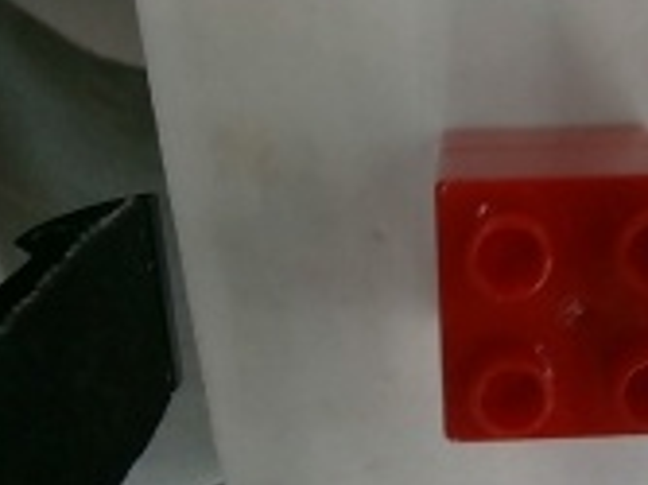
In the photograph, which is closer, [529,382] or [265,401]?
[529,382]

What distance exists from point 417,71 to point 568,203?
0.04 meters

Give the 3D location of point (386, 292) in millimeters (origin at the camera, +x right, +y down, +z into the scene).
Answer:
(10, 7, 128)

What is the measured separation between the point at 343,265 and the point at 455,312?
3.3 cm

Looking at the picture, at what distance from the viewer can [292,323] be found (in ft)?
0.43

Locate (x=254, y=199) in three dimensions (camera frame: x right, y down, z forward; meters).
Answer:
(-0.010, -0.006, 0.126)

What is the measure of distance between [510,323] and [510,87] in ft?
0.12

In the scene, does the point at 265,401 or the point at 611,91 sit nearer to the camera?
the point at 611,91

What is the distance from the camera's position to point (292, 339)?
0.13 m

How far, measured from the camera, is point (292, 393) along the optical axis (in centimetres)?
13.4

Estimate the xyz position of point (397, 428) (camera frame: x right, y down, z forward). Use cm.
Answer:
(1.2, 2.9, 13.4)

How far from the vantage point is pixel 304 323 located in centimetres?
13.1

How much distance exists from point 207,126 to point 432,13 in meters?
0.04

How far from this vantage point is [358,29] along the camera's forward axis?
4.62 inches

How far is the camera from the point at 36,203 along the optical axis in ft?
0.74

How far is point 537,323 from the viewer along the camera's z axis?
0.316 ft

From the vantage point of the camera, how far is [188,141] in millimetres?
126

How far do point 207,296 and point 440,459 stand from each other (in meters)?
0.04

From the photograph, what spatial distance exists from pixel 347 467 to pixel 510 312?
5.2cm

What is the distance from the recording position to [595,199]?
92mm
